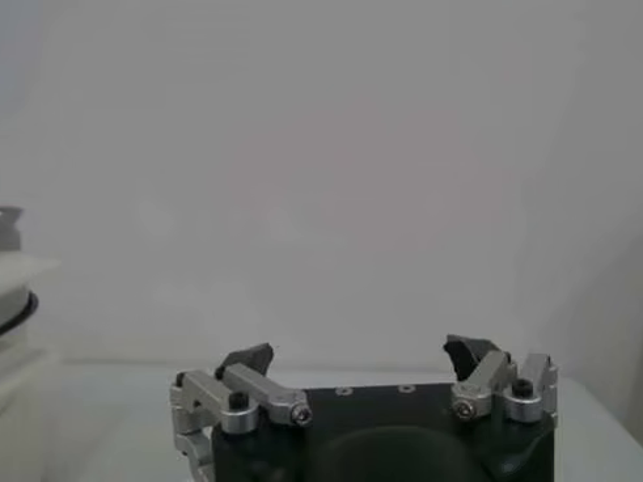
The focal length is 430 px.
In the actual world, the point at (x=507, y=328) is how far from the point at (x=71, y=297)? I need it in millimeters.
The Euclidean distance from the point at (x=507, y=328) to the point at (x=71, y=297) measures 572 millimeters.

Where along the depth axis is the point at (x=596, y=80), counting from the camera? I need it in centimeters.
Looking through the camera, the point at (x=596, y=80) is about 47.9 centimeters away.

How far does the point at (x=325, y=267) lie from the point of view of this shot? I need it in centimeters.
Relative to the camera, the point at (x=325, y=267) sits at a depth of 54.6 centimeters.

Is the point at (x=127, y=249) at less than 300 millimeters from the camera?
no

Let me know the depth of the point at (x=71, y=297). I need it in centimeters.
The point at (x=71, y=297) has a depth from the camera of 58.1 centimeters.

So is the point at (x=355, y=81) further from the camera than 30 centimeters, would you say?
yes

